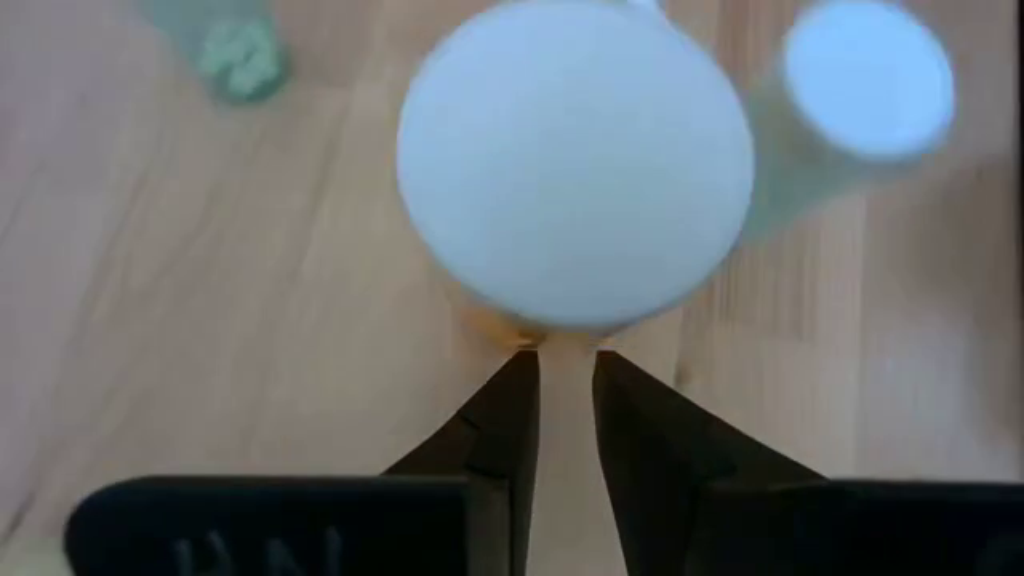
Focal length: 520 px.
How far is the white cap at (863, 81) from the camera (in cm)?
7.4
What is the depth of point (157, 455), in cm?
11.1
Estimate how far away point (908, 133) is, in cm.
7.2
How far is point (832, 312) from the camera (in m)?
0.131
